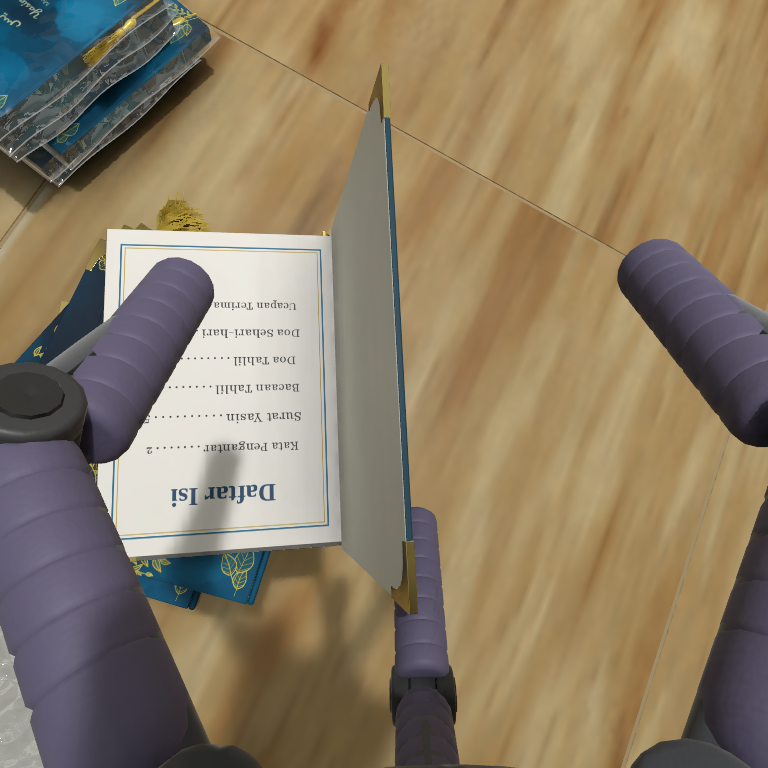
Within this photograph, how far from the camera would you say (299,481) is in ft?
0.746

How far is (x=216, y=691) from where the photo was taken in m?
0.356

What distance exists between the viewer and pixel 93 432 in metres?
0.074

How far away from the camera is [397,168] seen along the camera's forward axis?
1.457ft

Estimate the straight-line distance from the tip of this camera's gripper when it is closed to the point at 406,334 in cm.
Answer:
29.4

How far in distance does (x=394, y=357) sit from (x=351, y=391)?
0.212 ft

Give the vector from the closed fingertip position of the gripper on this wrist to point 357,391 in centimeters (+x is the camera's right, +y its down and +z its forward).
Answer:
(-1.7, 0.5, 5.6)

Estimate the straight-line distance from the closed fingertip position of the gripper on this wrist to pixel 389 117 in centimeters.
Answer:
7.6

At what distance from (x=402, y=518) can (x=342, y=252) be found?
0.126 meters

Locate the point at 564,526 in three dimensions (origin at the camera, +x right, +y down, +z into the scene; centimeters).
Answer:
(14.8, 11.7, 41.7)

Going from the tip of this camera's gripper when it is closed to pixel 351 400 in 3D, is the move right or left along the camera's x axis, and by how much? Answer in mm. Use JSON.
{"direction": "left", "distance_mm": 20}

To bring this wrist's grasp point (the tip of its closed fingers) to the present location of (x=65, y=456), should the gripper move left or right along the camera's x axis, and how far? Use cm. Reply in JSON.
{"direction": "left", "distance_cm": 4.9}

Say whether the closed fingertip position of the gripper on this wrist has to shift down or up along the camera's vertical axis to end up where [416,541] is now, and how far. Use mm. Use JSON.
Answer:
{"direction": "down", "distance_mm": 49}

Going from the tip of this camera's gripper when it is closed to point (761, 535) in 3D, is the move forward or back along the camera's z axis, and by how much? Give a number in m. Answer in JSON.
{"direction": "back", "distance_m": 0.069}

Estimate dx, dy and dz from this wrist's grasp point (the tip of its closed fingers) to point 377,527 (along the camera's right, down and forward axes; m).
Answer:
(-0.010, 0.046, 0.027)

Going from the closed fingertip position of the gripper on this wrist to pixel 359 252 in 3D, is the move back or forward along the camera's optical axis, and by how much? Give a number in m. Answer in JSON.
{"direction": "forward", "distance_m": 0.050}

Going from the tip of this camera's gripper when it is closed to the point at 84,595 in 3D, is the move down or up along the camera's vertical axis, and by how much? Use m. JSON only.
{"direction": "down", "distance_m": 0.025}

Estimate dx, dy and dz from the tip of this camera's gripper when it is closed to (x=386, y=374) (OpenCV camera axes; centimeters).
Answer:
(-0.7, -0.1, 1.4)

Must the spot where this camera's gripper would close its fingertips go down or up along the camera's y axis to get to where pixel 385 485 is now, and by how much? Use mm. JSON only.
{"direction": "down", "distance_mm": 31}

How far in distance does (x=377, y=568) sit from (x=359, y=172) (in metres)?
0.133
